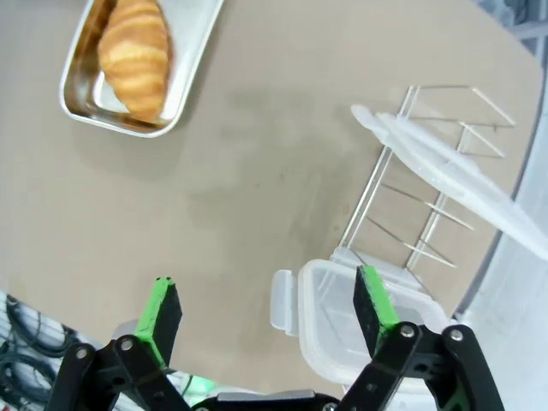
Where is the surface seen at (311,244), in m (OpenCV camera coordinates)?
(0.040, 0.036, 0.337)

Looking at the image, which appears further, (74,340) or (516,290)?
(516,290)

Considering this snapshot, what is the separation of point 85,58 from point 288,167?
0.237m

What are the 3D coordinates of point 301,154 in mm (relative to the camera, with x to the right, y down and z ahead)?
(28, -57, 311)

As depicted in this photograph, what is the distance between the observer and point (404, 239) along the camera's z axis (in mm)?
342

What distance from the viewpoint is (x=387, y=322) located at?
97 mm

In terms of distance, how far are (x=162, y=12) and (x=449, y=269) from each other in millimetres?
454

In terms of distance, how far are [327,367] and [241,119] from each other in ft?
0.771

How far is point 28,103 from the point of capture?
0.889 ft

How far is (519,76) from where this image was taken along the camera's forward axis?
29.9cm

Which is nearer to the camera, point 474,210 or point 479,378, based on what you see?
point 479,378

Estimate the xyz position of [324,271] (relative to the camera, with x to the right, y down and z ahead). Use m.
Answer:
(0.052, 0.063, 0.317)

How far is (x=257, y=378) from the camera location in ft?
1.255

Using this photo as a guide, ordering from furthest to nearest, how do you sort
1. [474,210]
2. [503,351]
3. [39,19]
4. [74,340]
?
[503,351] → [74,340] → [39,19] → [474,210]

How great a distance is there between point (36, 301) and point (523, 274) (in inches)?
65.18

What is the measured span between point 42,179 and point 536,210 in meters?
1.713

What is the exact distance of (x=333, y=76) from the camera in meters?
0.292

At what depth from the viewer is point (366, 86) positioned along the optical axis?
0.297m

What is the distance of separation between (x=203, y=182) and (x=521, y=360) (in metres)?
1.432

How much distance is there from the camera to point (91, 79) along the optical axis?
0.868ft

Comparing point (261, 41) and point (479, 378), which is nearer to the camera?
point (479, 378)

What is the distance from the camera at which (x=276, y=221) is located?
1.075 ft

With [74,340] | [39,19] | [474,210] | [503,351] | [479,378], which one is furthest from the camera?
[503,351]
